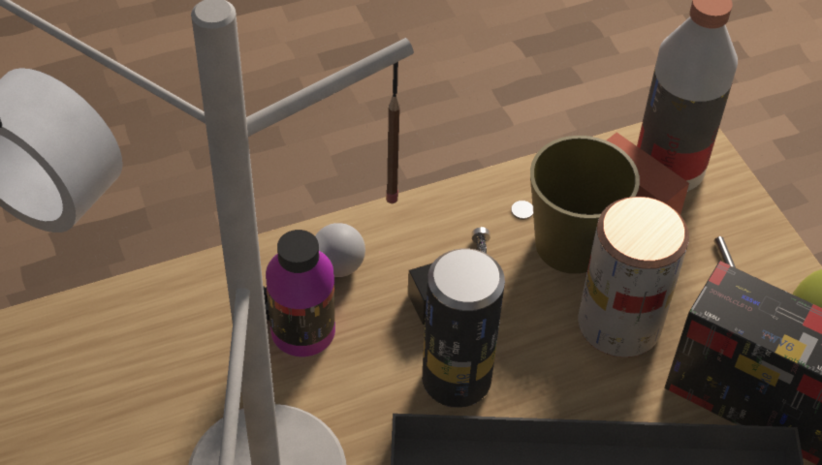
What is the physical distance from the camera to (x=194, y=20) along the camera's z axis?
625 millimetres

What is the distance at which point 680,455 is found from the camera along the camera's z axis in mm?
996

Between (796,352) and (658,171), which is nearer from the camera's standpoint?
(796,352)

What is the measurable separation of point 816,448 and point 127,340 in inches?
20.54

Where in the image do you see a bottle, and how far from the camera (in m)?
(300, 295), 0.986 m

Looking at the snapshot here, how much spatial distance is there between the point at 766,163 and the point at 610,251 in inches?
50.42

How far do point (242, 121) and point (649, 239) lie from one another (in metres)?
0.391

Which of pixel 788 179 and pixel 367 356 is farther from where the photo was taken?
pixel 788 179

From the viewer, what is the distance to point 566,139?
107.6 cm

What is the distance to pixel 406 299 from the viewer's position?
3.547 feet

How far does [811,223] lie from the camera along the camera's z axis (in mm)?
2092

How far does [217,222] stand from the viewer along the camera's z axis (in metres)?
2.063

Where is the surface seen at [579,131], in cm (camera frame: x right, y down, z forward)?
(27.2, -16.4, 220.0)

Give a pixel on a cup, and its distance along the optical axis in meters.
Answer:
(578, 189), 1.113 meters

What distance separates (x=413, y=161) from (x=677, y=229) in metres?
1.194

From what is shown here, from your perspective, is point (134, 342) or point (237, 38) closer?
point (237, 38)

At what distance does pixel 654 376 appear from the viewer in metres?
1.042

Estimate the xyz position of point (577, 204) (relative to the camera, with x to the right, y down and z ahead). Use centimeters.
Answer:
(13.7, -2.3, 112.4)

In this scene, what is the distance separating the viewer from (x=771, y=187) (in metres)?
2.136
